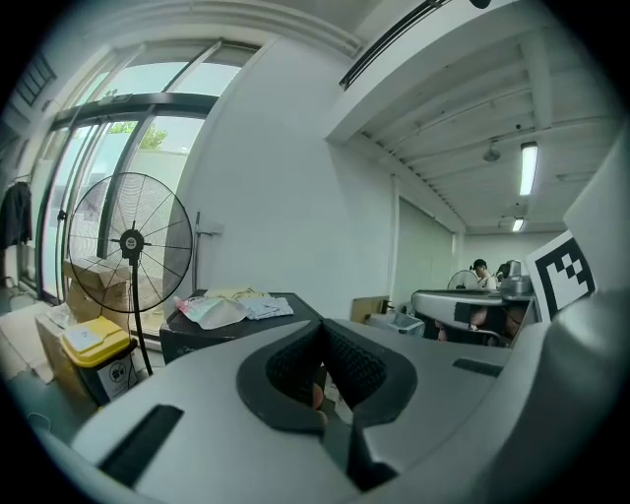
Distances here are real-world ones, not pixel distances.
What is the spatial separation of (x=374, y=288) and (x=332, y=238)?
0.87 meters

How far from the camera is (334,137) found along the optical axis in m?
1.33

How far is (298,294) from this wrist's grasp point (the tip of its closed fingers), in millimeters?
1200

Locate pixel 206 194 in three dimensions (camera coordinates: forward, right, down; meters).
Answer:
(0.881, -0.798, -0.398)

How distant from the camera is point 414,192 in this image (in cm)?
225.0

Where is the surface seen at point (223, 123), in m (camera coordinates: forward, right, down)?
(0.880, -0.774, -1.045)

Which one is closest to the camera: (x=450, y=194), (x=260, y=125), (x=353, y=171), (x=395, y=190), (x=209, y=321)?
(x=209, y=321)

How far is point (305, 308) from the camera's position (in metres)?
0.69

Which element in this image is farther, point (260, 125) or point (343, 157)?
point (343, 157)

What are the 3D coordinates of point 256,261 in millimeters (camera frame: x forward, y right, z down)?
(1077, -466, 87)

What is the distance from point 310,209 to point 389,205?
1.21 m

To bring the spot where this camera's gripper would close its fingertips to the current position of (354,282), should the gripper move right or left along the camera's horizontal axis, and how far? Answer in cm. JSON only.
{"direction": "right", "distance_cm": 39.1}

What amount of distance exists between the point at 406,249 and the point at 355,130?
6.369 ft

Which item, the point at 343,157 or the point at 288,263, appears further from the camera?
the point at 343,157

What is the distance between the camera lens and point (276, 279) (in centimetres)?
115.2

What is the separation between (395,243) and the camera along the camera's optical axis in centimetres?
187.8

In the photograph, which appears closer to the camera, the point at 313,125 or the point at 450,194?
the point at 313,125

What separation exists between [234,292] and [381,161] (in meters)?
2.09

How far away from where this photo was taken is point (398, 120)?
46.65 inches

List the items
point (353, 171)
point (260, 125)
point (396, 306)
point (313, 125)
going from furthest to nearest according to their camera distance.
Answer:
point (396, 306) → point (353, 171) → point (313, 125) → point (260, 125)

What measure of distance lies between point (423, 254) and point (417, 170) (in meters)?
1.64

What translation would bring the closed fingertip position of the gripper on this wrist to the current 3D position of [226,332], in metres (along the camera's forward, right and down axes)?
(0.258, -0.278, 0.191)

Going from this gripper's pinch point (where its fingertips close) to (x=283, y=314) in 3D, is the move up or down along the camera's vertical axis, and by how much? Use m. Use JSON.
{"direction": "down", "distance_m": 0.209}

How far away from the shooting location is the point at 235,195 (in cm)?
98.5

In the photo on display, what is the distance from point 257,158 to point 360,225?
1.20 meters

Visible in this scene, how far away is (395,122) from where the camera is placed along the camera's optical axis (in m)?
1.22

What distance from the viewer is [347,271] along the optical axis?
1.51 metres
